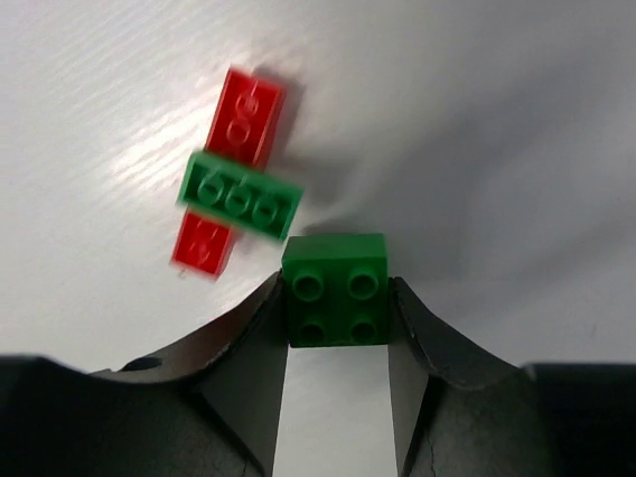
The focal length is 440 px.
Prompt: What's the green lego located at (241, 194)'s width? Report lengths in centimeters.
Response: roughly 1.7 centimeters

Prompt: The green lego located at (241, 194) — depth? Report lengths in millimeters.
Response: It's roughly 121 millimeters from the lens.

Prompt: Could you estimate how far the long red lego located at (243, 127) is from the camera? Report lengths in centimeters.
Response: Its depth is about 12.5 centimeters.

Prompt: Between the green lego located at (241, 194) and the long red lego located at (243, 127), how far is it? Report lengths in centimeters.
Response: approx 2.0 centimeters

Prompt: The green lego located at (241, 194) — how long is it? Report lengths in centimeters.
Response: close to 3.1 centimeters

